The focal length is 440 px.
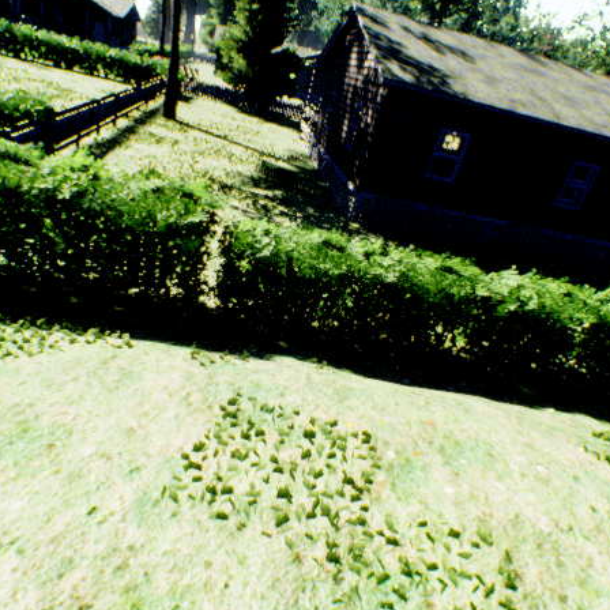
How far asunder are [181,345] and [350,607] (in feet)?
14.1

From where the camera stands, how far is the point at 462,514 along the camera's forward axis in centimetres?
354

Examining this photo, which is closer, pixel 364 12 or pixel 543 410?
pixel 543 410

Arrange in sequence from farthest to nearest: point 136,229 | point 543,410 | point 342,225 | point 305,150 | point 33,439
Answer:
point 305,150
point 342,225
point 543,410
point 136,229
point 33,439

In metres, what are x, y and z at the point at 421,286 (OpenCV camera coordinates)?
(1.89, -0.32, 7.07)

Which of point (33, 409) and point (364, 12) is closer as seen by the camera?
point (33, 409)

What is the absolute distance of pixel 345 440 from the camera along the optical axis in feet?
13.6

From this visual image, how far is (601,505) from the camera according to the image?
154 inches

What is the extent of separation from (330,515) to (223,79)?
3704cm

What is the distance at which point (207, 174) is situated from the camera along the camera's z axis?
1557 cm

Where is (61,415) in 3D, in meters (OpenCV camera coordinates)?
(-2.19, 0.99, 3.97)

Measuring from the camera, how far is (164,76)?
29.9 metres

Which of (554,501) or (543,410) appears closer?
(554,501)

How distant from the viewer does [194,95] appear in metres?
35.4

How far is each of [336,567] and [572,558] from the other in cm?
180

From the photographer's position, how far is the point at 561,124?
12.5m

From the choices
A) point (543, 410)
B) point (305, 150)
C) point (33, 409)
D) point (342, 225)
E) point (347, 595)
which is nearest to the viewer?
point (347, 595)

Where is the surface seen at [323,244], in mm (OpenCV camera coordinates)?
(312, -1054, 7363)

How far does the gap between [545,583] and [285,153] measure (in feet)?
73.4

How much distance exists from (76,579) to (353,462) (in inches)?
87.0

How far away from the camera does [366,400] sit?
510 centimetres

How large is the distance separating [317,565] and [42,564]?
1686mm

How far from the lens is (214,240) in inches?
421
